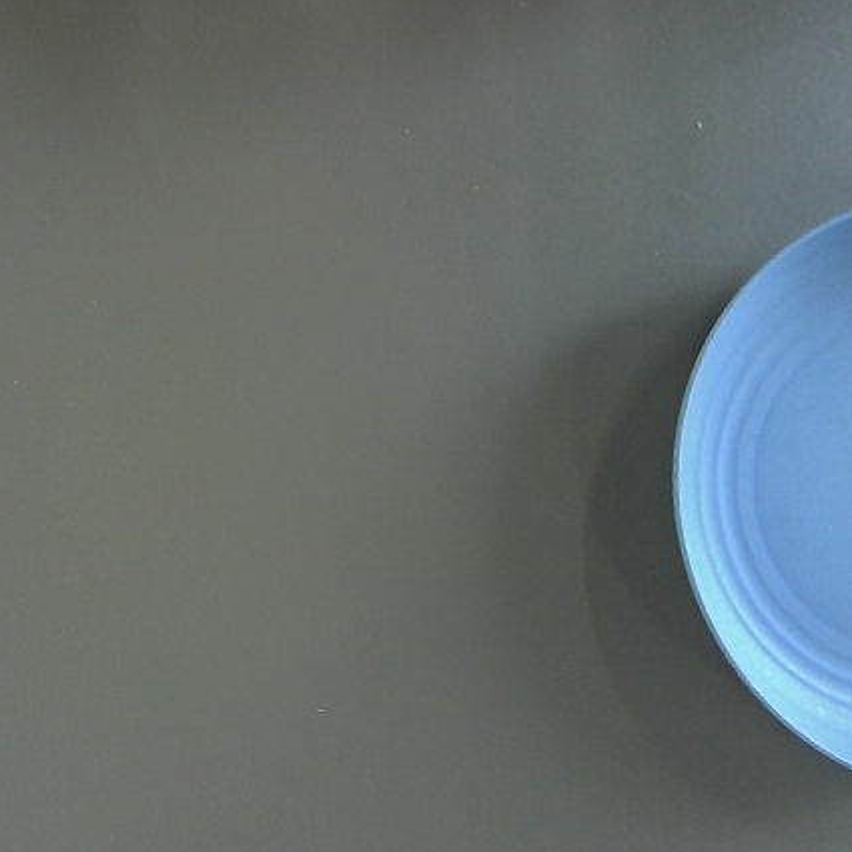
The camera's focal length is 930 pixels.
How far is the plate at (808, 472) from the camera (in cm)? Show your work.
Real size ≈ 18.7 cm
Edge pixels: (808, 235), (808, 740)
Apparent size = 740 - 235 = 505 px
Distance = focal length · real size / apparent size = 930 · 18.7 / 505 = 34.4 cm
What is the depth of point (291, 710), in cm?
35.4
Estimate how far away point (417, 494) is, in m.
0.364
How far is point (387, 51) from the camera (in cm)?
37.8
